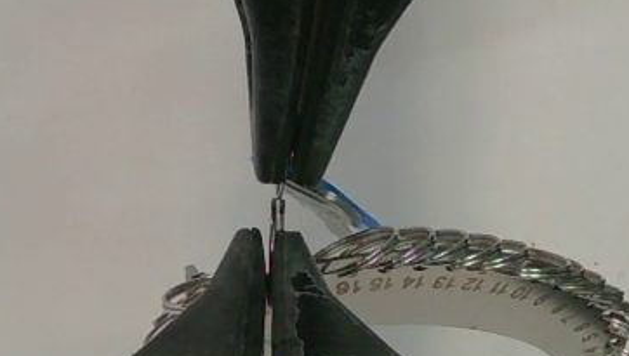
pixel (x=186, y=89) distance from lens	48 centimetres
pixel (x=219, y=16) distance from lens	49 centimetres
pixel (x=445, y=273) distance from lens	16 centimetres
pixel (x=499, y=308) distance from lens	17 centimetres
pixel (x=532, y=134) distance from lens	35 centimetres
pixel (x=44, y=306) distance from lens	45 centimetres
